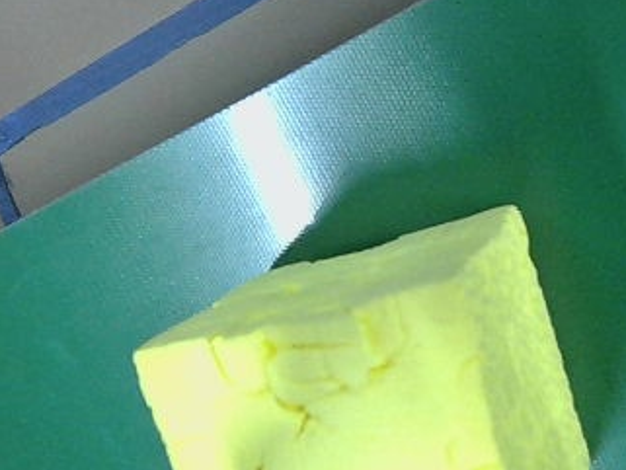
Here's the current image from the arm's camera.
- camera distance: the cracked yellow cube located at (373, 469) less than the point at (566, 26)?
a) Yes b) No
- a
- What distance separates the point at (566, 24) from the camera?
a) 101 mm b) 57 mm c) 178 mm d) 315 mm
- c
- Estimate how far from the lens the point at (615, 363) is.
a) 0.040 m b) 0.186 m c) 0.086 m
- b
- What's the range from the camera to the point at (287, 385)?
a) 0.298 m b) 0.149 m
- b
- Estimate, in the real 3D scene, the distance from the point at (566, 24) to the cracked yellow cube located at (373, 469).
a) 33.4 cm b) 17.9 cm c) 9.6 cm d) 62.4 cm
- c
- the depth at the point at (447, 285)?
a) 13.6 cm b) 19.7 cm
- a
